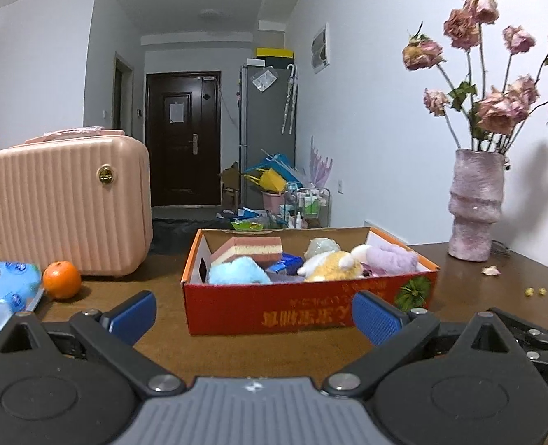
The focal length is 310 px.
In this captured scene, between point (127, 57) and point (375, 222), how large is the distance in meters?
3.628

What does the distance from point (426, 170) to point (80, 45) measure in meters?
2.840

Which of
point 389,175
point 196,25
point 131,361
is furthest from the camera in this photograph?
point 196,25

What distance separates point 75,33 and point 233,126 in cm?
291.0

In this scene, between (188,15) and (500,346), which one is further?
(188,15)

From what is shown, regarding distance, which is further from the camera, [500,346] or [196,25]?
[196,25]

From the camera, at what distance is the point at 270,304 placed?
340 mm

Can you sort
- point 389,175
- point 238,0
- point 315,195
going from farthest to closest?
point 238,0 → point 315,195 → point 389,175

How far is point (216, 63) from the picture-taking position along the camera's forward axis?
4289 mm

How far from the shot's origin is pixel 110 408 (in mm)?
46

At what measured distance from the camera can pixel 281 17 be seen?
3.138 metres

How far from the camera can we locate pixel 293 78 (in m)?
2.891

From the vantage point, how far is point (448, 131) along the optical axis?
3.037ft

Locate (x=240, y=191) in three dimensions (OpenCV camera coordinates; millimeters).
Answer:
(-343, -319, 3164)

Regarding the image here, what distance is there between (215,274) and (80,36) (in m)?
2.902

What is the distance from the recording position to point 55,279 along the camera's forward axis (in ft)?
1.192

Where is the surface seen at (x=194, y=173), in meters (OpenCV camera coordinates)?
(-1.240, -0.772, 4.705)

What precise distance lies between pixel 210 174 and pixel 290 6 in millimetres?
2811

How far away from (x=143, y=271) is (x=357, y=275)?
365 mm

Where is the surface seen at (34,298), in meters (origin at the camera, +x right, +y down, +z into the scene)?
(-0.337, 0.110, 0.330)

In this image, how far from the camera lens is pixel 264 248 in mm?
395

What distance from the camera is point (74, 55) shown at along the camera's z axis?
2.021 meters
